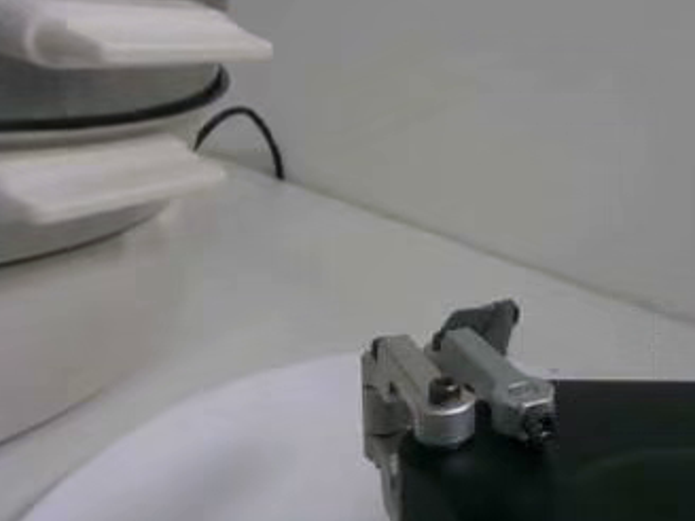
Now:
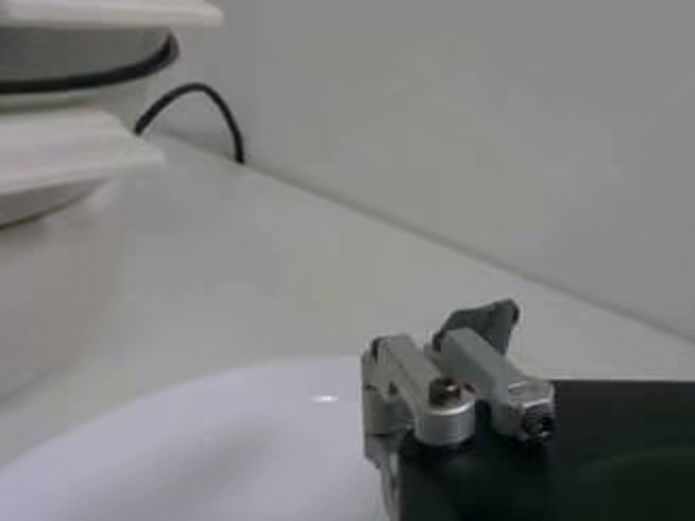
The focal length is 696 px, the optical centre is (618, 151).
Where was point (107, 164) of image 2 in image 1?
[176, 184]
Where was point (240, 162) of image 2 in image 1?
[279, 176]
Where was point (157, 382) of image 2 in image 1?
[219, 380]
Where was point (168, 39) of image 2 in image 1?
[220, 70]
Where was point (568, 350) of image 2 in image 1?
[593, 345]
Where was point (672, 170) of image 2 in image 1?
[686, 171]
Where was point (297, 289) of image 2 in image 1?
[338, 294]
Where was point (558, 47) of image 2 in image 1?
[573, 58]
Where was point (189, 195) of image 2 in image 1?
[234, 210]
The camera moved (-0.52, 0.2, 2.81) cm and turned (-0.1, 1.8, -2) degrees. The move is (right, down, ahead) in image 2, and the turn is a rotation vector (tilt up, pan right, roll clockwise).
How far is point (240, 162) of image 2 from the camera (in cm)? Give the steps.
Match in image 1: (279, 176)
Lens distortion: small
Corrected for the turn = (279, 176) rotated by (0.1, -1.8, 2) degrees = (251, 163)
Parallax in x = 251 - 240 = 11 px
Pixels from centre = 251 - 618 = -367 px
Depth = (focal length * move right - pixels from centre * move ahead) / parallax = (696 * (-0.52) - (-367) * 2.81) / 11 = (-361.92 - (-1031.27)) / 11 = 669.35 / 11 = 60.9 cm
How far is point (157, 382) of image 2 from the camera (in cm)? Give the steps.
Match in image 1: (219, 380)
Lens distortion: small
Corrected for the turn = (219, 380) rotated by (0.1, -1.8, 2) degrees = (182, 368)
Parallax in x = 182 - 157 = 25 px
Pixels from centre = 182 - 618 = -436 px
Depth = (focal length * move right - pixels from centre * move ahead) / parallax = (696 * (-0.52) - (-436) * 2.81) / 25 = (-361.92 - (-1225.16)) / 25 = 863.24 / 25 = 34.5 cm
